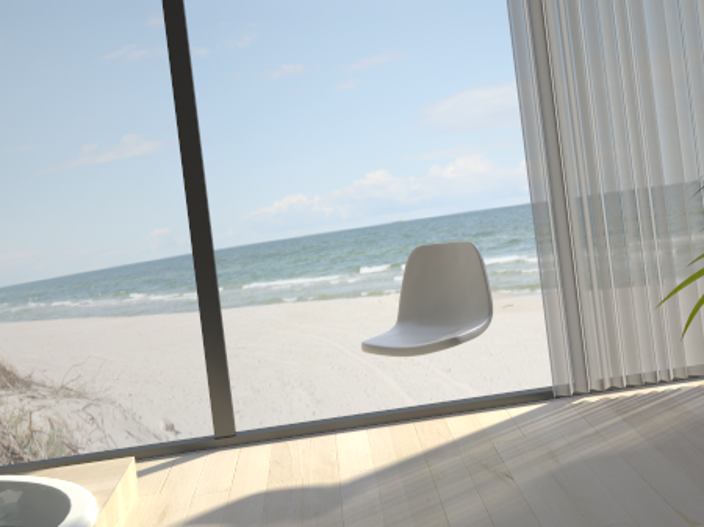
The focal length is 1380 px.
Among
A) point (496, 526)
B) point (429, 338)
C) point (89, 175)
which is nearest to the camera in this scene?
point (496, 526)

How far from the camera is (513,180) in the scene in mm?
15383

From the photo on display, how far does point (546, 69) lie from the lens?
201 inches

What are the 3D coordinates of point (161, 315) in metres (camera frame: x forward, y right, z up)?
(15.43, -2.04, -0.54)

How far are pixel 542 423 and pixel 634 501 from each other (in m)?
1.13

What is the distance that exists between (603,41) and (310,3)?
10481 mm

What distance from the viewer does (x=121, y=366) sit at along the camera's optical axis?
15384mm

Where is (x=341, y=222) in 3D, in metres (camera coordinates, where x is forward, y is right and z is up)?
(15.55, -0.11, 0.46)

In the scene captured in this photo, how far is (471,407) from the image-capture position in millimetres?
5316

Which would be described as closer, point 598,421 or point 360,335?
point 598,421

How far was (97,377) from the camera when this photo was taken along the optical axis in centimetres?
1532

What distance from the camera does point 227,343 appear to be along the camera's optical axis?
15.6 metres

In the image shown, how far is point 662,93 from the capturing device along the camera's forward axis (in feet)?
16.9

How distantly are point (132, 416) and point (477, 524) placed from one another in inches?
470

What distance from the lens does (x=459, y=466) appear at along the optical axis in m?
4.50

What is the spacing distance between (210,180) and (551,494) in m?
11.7

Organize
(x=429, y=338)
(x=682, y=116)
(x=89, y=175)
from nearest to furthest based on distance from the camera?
(x=429, y=338) < (x=682, y=116) < (x=89, y=175)

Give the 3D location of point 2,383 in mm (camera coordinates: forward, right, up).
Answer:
(15009, -3604, -1223)

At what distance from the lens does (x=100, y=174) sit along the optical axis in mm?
15211

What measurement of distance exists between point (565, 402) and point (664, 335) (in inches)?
17.7

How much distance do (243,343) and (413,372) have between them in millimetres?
1916

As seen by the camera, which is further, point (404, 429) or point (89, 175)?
point (89, 175)
